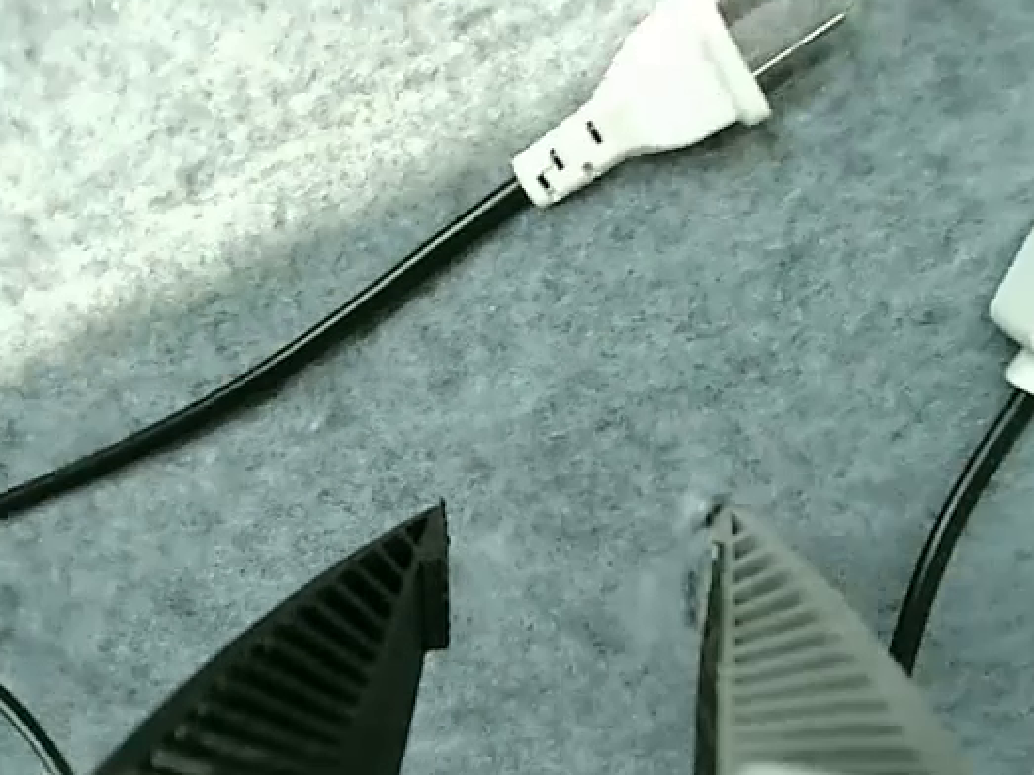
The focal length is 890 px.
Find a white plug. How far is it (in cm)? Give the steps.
Location: (677, 84)
Opposite edges: (534, 142), (732, 39)
Span in pixels = √((732 - 534)² + (142 - 39)²) = 223 px
Physical span ≈ 3.4 cm
Distance from the camera = focal length × physical span / span in pixels = 890 × 3.4 / 223 = 13.6 cm
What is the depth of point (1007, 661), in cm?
20.5
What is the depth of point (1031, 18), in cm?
14.0
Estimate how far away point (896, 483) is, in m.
0.182
